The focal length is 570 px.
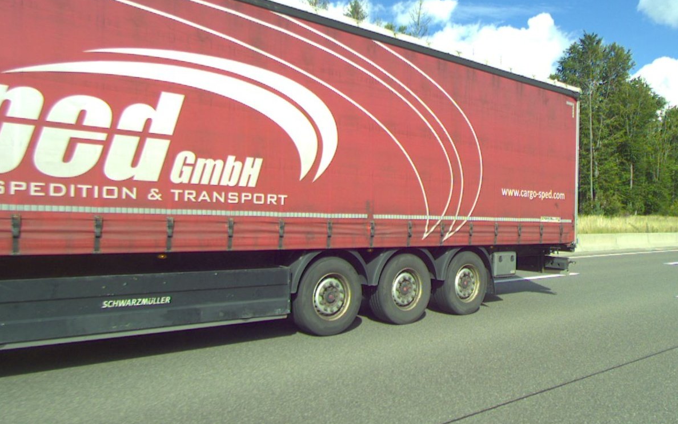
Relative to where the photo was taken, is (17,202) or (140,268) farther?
(140,268)

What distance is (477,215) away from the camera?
8.78 meters

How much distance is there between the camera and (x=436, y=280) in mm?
8406

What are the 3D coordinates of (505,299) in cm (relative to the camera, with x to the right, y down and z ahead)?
(307, 154, 1016)

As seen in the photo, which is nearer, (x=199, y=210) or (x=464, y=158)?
(x=199, y=210)

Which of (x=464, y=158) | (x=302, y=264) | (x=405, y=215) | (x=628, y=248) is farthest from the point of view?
(x=628, y=248)

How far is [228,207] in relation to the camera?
644cm

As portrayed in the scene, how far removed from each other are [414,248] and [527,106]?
3177 mm

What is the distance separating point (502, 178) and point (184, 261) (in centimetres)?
530

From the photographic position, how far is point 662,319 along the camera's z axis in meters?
8.13

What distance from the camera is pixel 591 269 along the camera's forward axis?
16.0 metres

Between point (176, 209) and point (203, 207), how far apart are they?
463 millimetres

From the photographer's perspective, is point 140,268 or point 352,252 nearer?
point 140,268

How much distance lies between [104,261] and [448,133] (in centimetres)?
493

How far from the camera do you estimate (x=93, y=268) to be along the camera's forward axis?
5.93 meters

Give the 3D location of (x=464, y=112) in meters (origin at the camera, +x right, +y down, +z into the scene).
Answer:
(1.94, -1.48, 8.60)

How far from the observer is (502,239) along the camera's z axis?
9.13 meters

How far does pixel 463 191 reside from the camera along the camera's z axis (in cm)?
856

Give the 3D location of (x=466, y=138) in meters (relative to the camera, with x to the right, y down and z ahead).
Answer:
(1.99, -1.09, 8.63)

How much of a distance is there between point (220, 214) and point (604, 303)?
7.00 meters

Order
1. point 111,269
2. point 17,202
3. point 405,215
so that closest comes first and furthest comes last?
point 17,202, point 111,269, point 405,215

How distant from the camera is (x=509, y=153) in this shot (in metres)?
9.24

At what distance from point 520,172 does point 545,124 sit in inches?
43.2
